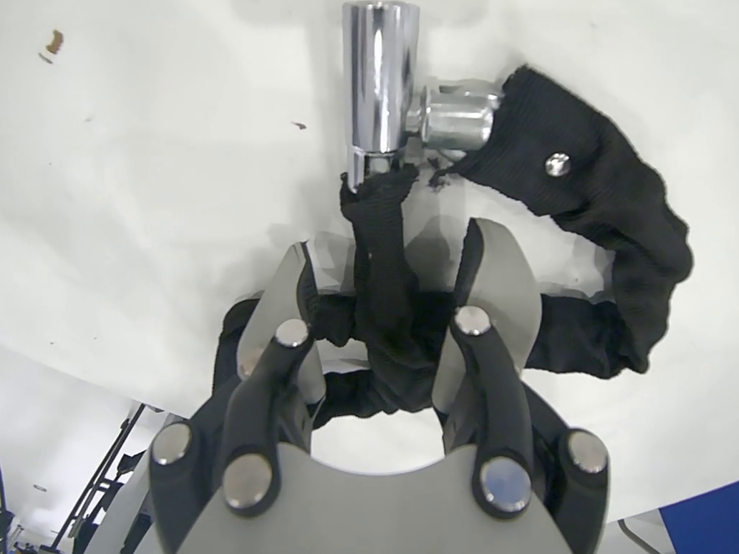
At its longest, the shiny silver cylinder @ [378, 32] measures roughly 1.6 inches.
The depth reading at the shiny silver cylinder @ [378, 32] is 3.1 inches.
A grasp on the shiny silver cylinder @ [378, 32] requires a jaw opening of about 0.7 inches.
